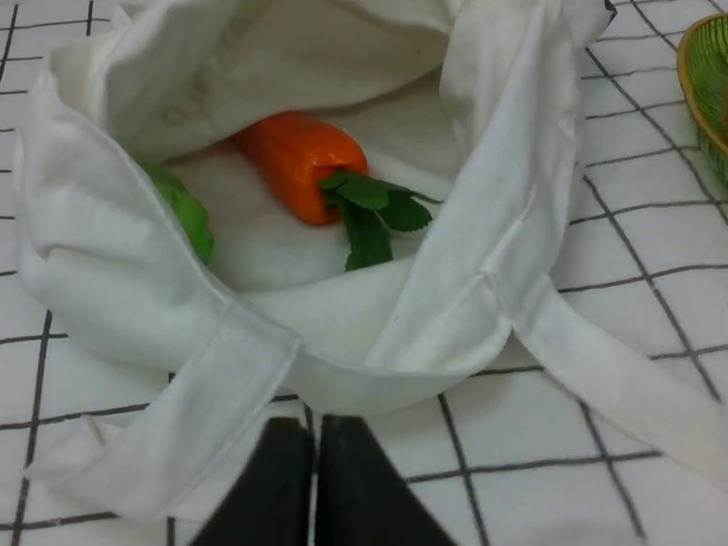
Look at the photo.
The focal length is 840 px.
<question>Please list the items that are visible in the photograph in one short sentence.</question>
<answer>The photograph shows a white fabric bag holding an orange carrot-like item with leaves and a green item, part of a green basket-like container, and dark gripper fingers on a gridded surface.</answer>
<question>Which is closer: the carrot at (x=299, y=162), pixel (x=470, y=205)?</question>
<answer>Pixel (x=470, y=205)</answer>
<question>Please give distance of pixel (x=217, y=6) from pixel (x=329, y=132). Use centimetres.</question>
<answer>10 centimetres</answer>
<question>Depth reading at pixel (x=65, y=520) (centimetres)?</question>
<answer>25 centimetres</answer>
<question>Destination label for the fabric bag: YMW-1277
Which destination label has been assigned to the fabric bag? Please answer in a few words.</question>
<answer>YMW-1277</answer>
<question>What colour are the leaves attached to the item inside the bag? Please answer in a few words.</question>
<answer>Dark green.</answer>
<question>Which would the camera see as farther away: pixel (x=36, y=423) or pixel (x=329, y=132)?</question>
<answer>Pixel (x=329, y=132)</answer>
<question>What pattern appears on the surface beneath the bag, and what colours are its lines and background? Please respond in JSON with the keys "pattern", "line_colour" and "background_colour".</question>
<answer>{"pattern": "grid", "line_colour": "black", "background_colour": "white"}</answer>
